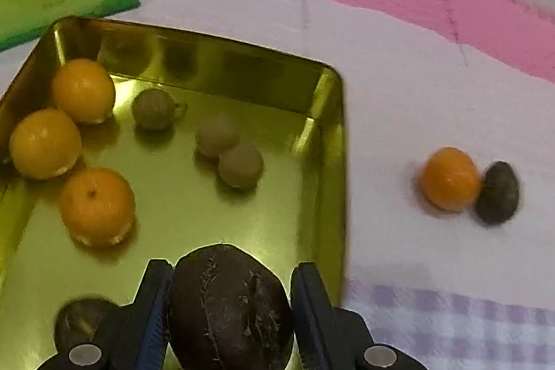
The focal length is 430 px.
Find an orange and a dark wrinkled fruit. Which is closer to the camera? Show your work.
Orange: at (81, 86), depth ≈ 23.2 cm
Dark wrinkled fruit: at (226, 307), depth ≈ 9.2 cm
Depths: 9.2 < 23.2
Answer: dark wrinkled fruit
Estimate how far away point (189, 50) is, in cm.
24.8
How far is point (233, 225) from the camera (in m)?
0.232
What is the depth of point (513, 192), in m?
0.241
